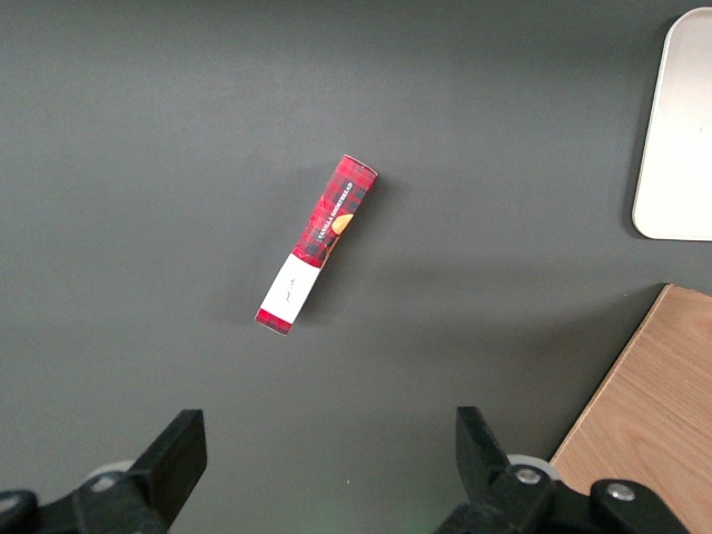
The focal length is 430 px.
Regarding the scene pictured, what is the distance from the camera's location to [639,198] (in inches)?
21.73

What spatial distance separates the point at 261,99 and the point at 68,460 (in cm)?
59.3

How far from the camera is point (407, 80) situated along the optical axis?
0.52m

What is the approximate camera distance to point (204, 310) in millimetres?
584

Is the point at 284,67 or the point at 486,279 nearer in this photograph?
the point at 284,67

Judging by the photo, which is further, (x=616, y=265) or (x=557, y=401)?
(x=557, y=401)

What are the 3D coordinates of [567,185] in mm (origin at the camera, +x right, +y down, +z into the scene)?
(267, -112, 549)

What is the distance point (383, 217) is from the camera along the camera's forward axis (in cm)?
55.8

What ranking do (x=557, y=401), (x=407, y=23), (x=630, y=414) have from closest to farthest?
(x=407, y=23)
(x=630, y=414)
(x=557, y=401)

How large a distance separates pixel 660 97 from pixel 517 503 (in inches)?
23.78

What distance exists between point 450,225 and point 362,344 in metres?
0.20

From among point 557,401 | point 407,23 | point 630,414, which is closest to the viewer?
point 407,23

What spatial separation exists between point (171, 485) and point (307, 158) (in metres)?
0.47

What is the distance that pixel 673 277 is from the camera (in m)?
0.58

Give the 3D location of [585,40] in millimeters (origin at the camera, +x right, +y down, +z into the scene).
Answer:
(268, -275, 508)

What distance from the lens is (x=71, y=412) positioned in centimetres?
61.8

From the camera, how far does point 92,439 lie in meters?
0.63

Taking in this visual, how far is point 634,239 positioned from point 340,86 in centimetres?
43.1

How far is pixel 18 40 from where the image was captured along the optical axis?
50.2 cm

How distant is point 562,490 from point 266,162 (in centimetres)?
50.3

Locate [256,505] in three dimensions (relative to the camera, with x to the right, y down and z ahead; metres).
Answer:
(-0.158, 0.359, 0.661)

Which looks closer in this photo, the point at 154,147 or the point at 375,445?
the point at 154,147

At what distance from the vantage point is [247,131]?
529 millimetres
